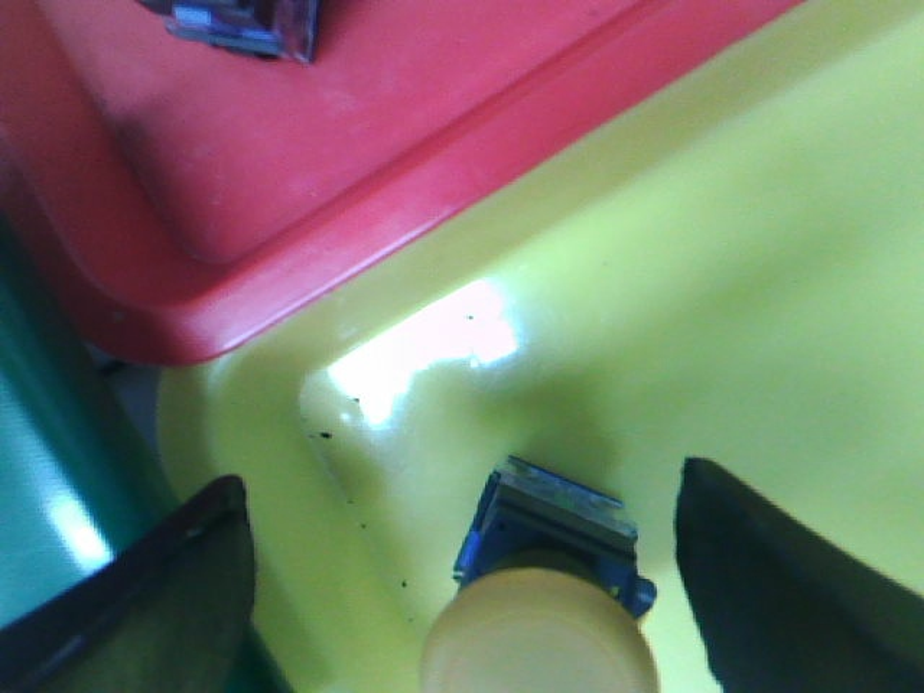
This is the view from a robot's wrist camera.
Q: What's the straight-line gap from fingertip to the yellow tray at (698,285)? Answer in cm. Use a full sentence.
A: The Euclidean distance from the gripper fingertips to the yellow tray at (698,285) is 9.4 centimeters.
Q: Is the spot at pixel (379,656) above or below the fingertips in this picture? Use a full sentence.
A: In the picture, the spot at pixel (379,656) is below the fingertips.
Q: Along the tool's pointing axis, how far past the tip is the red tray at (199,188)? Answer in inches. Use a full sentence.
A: The fingertips would draw even with the red tray at (199,188) after a forward move of 3.7 inches.
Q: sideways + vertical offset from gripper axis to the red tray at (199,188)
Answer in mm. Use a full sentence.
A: Aligning the claw with the red tray at (199,188) in the gripper frame takes 72 millimeters left and 39 millimeters up.
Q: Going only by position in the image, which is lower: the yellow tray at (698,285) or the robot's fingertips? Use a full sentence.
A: In the image, the robot's fingertips appear lower than the yellow tray at (698,285).
